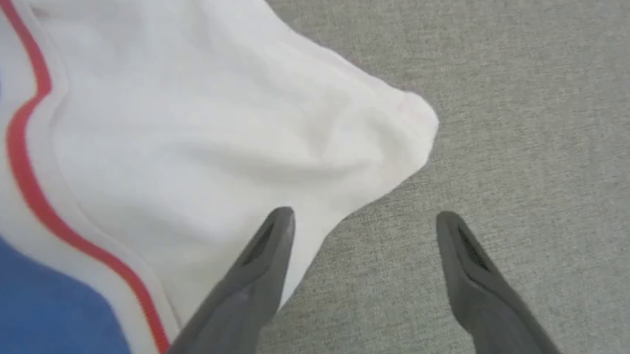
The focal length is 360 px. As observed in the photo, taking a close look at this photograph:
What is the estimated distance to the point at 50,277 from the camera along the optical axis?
0.098 meters

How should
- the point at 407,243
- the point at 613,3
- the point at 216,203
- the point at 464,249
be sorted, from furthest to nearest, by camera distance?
1. the point at 613,3
2. the point at 407,243
3. the point at 216,203
4. the point at 464,249

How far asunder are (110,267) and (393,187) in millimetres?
94

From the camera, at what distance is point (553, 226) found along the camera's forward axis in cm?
14.1

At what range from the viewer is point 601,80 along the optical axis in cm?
15.5

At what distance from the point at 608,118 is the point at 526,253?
3.08 inches

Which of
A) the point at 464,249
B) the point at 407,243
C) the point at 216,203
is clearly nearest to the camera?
the point at 464,249

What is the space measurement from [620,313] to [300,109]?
0.162 m

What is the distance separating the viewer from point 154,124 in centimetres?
11.0

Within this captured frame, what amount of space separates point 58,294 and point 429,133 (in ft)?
0.421

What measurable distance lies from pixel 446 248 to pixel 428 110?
6.6 centimetres

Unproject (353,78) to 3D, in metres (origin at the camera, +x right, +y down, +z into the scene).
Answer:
(0.014, -0.036, 0.129)

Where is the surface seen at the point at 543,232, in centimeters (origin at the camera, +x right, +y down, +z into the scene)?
(9.6, 2.3, 14.0)

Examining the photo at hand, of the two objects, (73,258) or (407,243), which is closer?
(73,258)

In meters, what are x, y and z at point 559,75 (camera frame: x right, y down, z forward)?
(0.111, -0.046, 0.152)

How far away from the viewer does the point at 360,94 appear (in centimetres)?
12.4

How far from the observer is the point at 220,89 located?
0.117 metres

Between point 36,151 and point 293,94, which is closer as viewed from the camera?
point 36,151

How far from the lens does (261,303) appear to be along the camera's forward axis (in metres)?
0.077

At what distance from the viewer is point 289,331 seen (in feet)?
0.415

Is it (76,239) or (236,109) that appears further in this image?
(236,109)

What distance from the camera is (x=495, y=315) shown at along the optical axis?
0.069m
